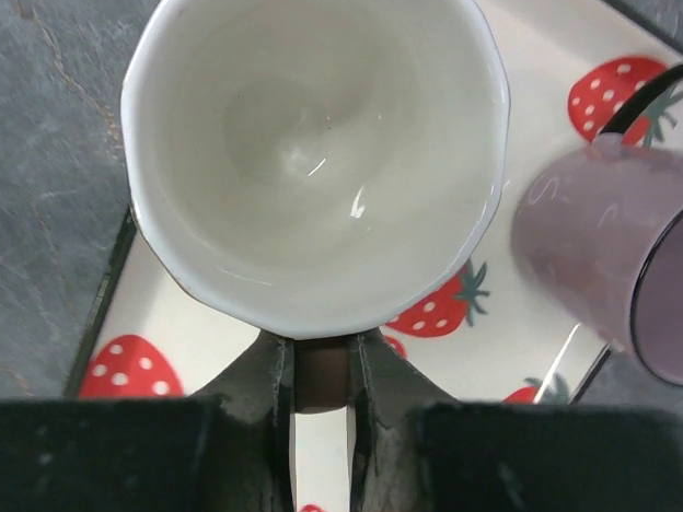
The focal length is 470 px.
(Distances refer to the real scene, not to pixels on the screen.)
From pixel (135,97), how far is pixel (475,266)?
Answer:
roughly 20.1 cm
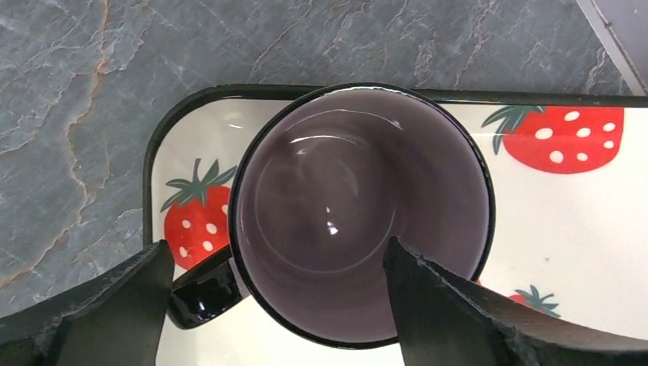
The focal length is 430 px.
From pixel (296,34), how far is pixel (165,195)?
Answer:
roughly 10.8 cm
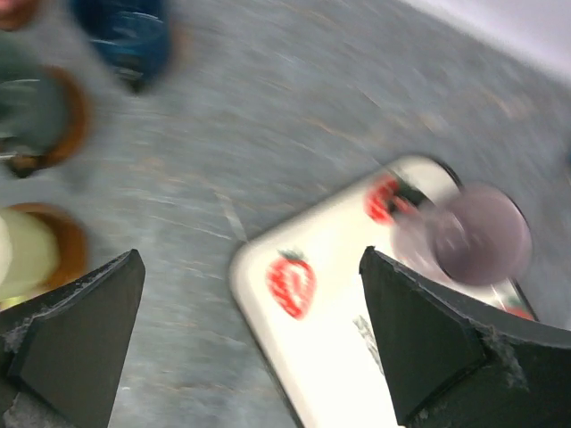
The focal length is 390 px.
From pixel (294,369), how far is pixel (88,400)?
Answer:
roughly 31.1 cm
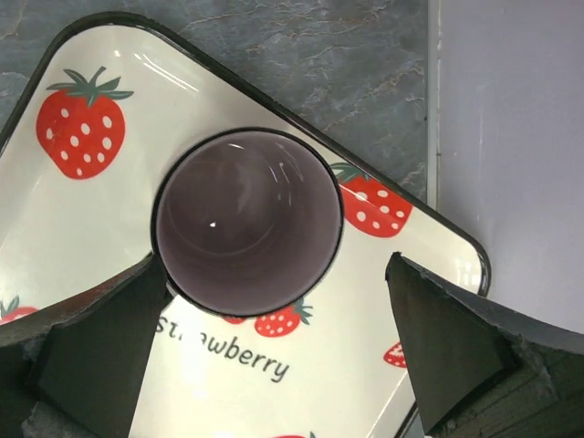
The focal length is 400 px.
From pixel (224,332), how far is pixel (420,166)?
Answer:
roughly 19.3 cm
